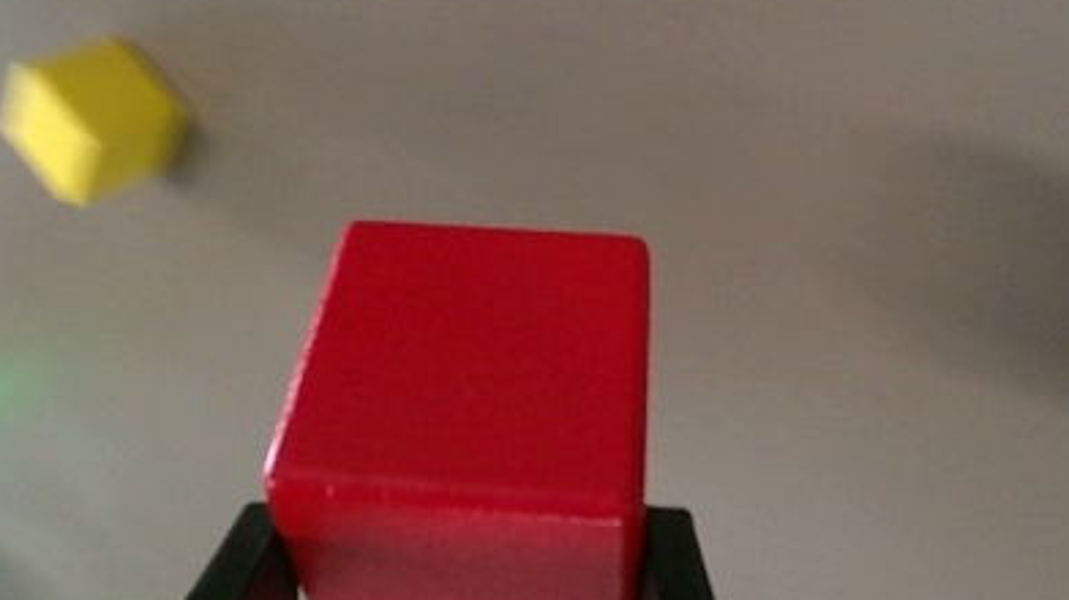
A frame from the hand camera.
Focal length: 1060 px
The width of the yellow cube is 7.0 cm.
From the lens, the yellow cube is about 45.2 cm away.
